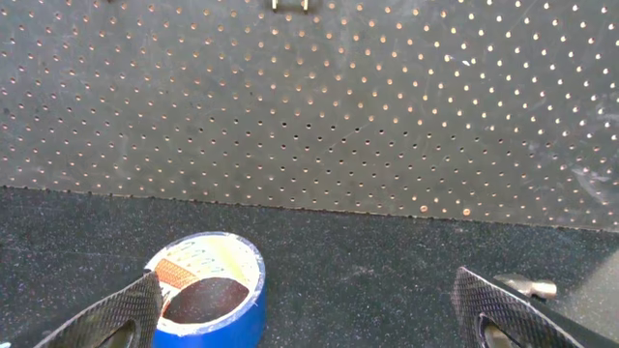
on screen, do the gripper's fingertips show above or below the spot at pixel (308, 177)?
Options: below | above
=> below
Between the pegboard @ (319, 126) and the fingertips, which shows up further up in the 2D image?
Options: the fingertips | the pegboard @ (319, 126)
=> the pegboard @ (319, 126)
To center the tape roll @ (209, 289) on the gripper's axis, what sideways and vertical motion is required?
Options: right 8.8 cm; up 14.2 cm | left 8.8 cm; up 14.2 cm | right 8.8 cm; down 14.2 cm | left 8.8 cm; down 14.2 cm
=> left 8.8 cm; down 14.2 cm
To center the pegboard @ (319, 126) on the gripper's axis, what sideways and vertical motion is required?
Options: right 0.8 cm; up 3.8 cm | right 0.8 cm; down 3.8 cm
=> right 0.8 cm; down 3.8 cm
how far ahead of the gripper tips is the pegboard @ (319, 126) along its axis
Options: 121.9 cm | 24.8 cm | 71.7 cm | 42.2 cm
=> 24.8 cm
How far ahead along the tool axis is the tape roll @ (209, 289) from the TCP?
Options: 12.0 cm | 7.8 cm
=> 12.0 cm
